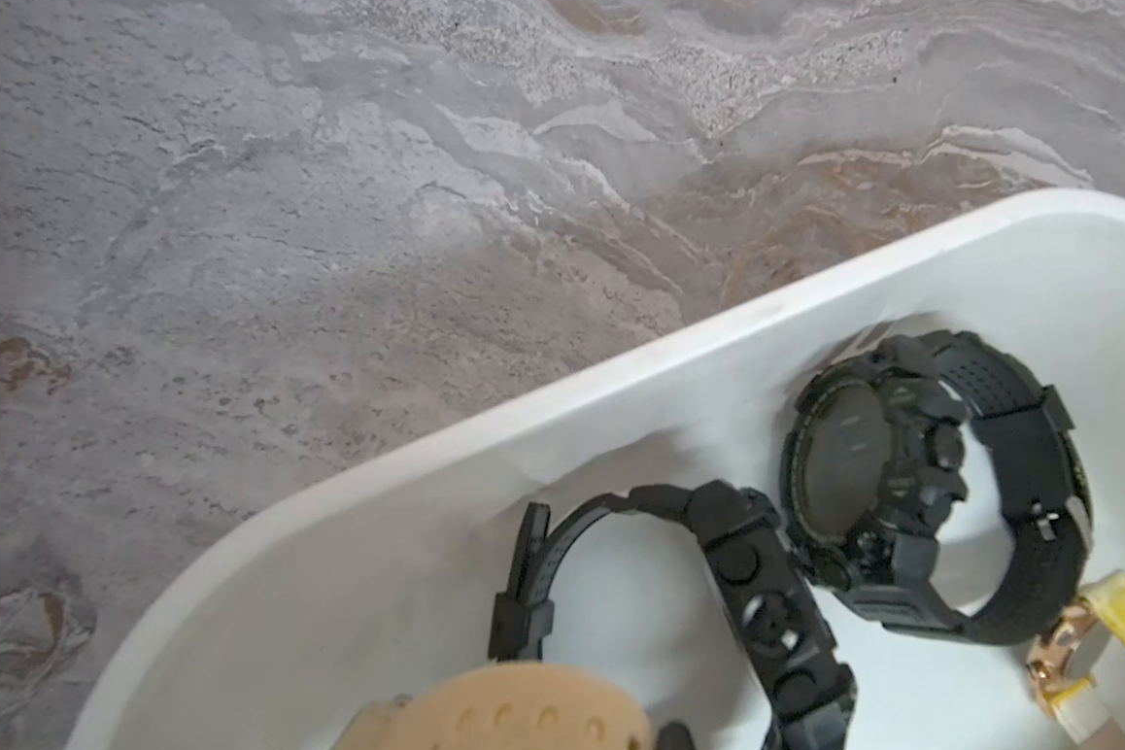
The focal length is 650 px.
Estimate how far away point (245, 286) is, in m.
0.17
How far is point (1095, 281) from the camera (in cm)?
14.9
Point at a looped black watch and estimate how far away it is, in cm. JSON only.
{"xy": [873, 485], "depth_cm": 13.9}
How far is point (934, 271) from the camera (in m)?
0.14
